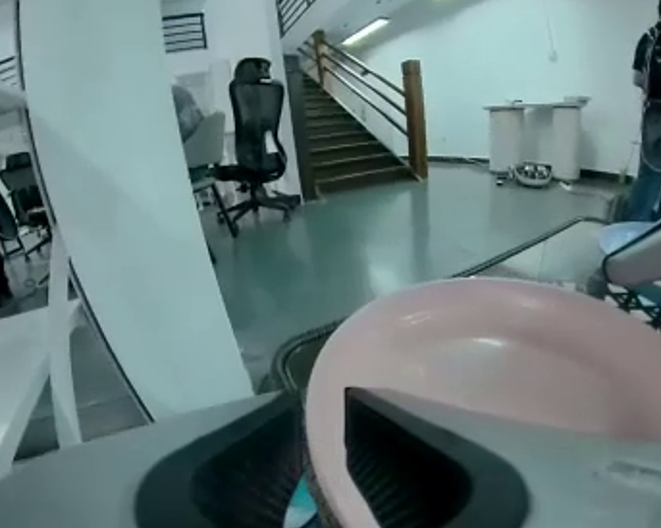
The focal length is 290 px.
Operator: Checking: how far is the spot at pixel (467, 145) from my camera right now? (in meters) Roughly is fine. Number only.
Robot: 3.74
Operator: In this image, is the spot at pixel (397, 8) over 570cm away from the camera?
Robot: Nope
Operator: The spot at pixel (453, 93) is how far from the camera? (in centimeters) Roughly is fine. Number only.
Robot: 356
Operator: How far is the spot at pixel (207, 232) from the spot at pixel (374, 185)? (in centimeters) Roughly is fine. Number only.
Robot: 169
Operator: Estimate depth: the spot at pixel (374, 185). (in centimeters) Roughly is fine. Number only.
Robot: 285
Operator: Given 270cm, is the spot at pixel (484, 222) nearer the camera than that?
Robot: Yep
